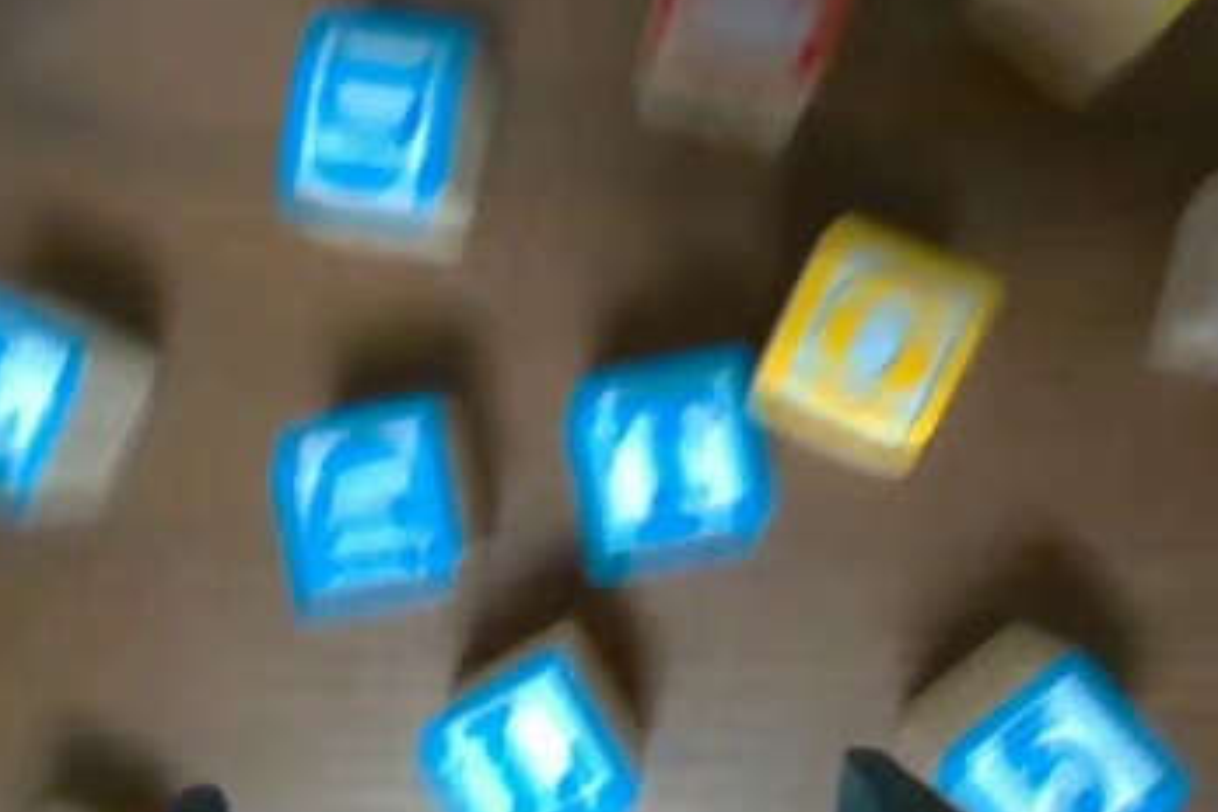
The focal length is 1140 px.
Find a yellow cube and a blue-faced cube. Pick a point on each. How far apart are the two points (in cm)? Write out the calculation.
Yellow cube: pixel (887, 316), depth ≈ 18.5 cm
Blue-faced cube: pixel (663, 432), depth ≈ 19.1 cm
Offset in the image plane ≈ 4.1 cm
Depth offset = 19.1 − 18.5 = 0.6 cm
Straight-line distance = √(offset in the image plane² + depth offset²) = √(4.1² + 0.6²) = 4.1 cm
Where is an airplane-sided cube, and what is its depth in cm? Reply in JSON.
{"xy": [1027, 740], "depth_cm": 18.3}
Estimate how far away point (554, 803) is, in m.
0.195
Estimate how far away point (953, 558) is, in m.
0.213
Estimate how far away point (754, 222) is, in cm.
21.8
